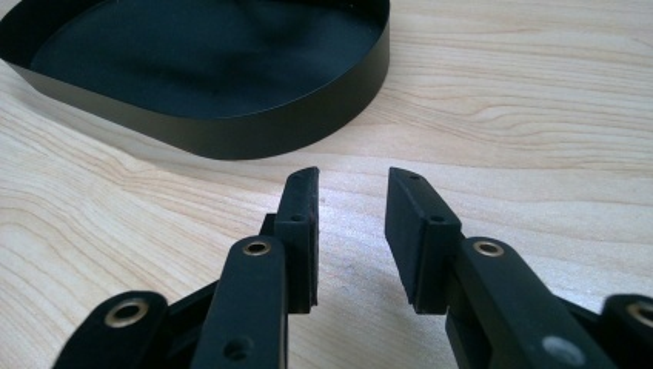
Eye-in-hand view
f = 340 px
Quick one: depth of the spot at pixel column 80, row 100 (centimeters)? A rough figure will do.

Approximately 20 cm.

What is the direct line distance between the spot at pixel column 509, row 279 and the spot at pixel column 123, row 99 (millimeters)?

Approximately 235 mm.

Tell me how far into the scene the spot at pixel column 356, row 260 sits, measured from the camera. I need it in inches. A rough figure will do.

Approximately 5 in.

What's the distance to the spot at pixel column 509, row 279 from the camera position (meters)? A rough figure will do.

Approximately 0.06 m.

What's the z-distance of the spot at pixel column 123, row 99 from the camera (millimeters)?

Approximately 214 mm.

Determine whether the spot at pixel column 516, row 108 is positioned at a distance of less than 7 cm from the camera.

No.

